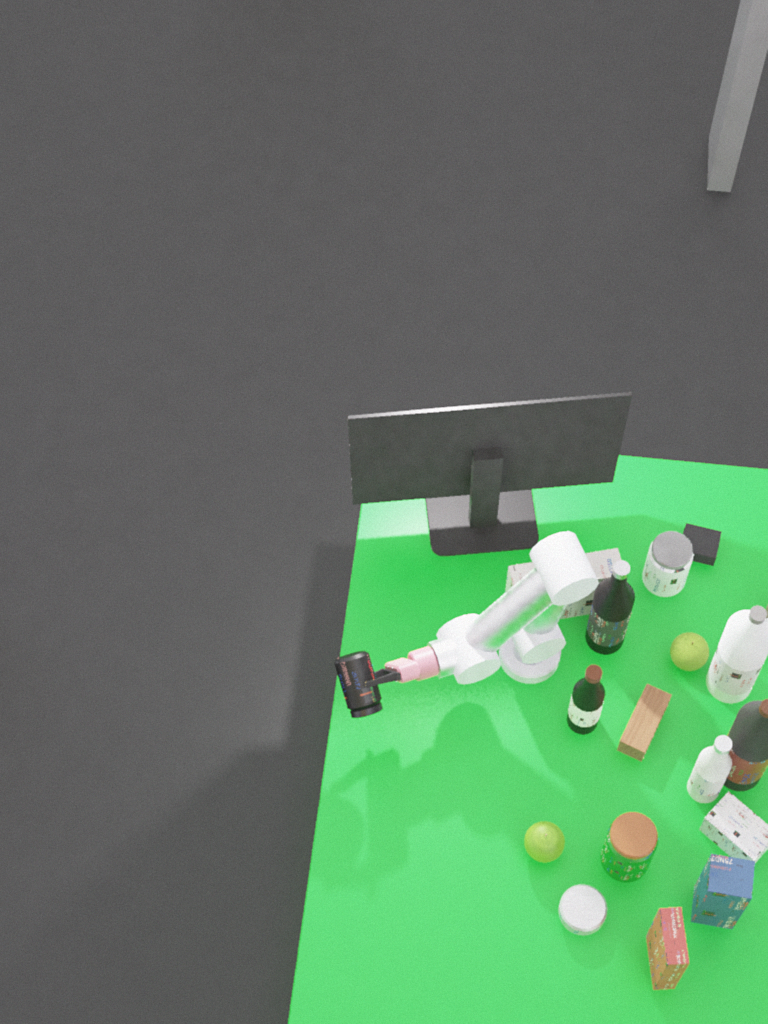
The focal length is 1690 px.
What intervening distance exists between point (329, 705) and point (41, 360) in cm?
122.6

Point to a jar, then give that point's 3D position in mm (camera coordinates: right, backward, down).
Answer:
[629, 847], at (429, -2951, 586)

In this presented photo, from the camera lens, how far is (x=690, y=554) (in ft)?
10.645

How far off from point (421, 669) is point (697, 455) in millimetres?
1401

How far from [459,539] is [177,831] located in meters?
0.968

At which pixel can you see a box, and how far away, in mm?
(703, 543), 3363 mm

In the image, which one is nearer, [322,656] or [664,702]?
[664,702]

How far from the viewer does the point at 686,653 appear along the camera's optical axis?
321.9 cm

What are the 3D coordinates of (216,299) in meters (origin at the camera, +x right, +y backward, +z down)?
(-0.442, -4.461, -0.561)

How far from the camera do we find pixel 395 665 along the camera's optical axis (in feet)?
10.092

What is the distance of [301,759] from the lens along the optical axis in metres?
3.844

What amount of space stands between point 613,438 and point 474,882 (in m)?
0.867

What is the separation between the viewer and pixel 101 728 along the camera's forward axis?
3886mm

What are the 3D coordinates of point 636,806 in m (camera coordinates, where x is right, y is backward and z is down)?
(0.469, -3.141, 0.547)

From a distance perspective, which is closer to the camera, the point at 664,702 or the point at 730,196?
the point at 664,702

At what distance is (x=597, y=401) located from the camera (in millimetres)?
3082

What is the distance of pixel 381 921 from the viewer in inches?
119.84

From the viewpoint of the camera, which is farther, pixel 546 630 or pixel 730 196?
pixel 730 196

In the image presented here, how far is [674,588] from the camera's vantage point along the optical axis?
3.312 metres
